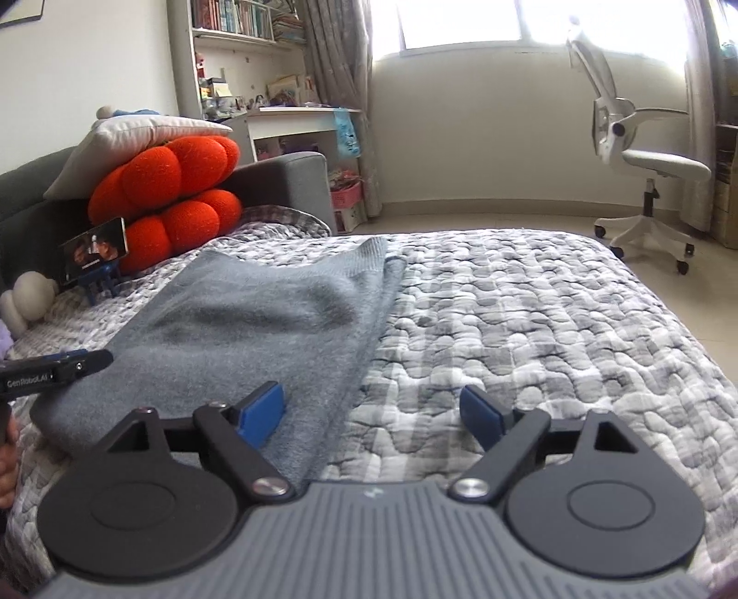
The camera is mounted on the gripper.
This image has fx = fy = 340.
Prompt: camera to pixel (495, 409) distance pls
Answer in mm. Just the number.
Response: 98

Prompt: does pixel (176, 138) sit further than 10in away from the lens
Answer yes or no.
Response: Yes.

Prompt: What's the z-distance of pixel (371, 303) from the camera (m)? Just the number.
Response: 0.221

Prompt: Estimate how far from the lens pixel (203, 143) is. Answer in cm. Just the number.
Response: 55.9

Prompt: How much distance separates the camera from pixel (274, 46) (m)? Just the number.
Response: 1.552

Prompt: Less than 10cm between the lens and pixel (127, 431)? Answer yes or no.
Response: Yes.

